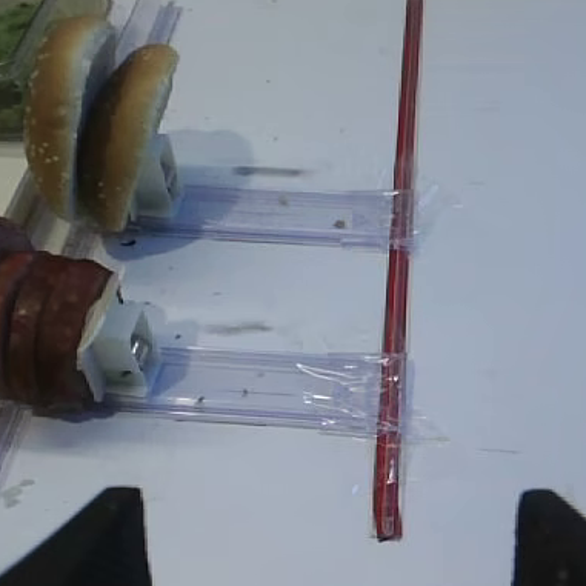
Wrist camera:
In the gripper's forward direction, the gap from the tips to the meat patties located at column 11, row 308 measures 0.164 m.
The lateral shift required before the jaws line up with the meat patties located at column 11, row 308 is 0.117 m to the left.
